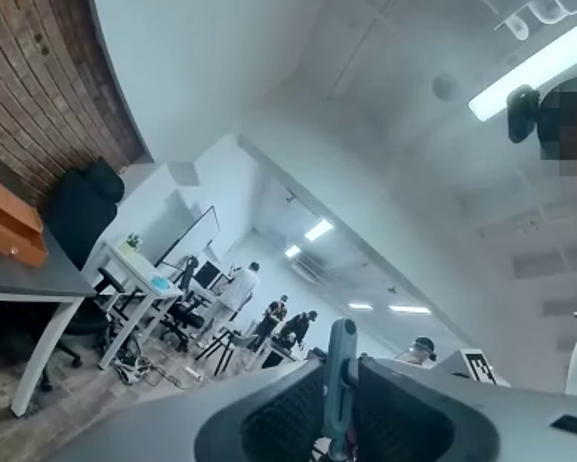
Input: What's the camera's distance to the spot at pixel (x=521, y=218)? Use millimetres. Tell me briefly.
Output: The spot at pixel (x=521, y=218) has a depth from the camera of 1668 millimetres.
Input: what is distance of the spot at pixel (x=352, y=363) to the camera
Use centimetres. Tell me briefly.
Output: The spot at pixel (x=352, y=363) is at a depth of 16.6 centimetres.
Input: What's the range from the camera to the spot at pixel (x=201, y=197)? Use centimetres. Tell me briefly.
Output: The estimated depth of the spot at pixel (x=201, y=197) from the camera is 264.8 centimetres.
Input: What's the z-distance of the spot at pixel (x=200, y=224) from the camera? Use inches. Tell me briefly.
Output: Relative to the camera, the spot at pixel (x=200, y=224) sits at a depth of 106.4 inches.
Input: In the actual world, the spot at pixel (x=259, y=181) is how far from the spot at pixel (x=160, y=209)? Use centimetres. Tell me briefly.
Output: The spot at pixel (x=259, y=181) and the spot at pixel (x=160, y=209) are 215.4 centimetres apart.
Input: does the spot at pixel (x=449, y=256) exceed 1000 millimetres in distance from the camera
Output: Yep
